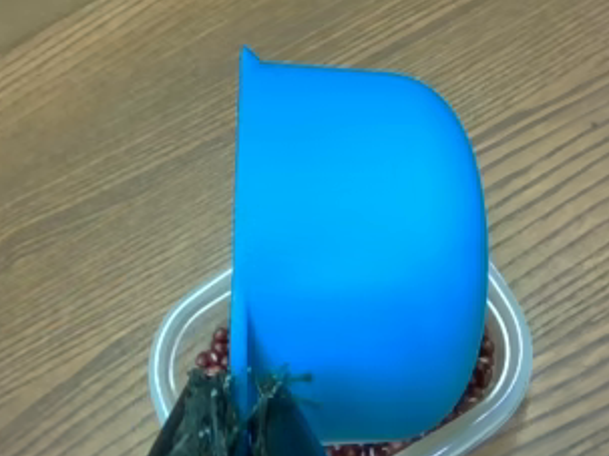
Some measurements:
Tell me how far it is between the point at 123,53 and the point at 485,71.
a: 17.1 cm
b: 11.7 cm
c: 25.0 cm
c
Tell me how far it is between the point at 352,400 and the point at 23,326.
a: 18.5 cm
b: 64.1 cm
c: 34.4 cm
c
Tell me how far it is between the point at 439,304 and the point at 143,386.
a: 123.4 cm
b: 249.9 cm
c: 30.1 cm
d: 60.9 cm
c
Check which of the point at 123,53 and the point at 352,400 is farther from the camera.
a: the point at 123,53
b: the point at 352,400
a
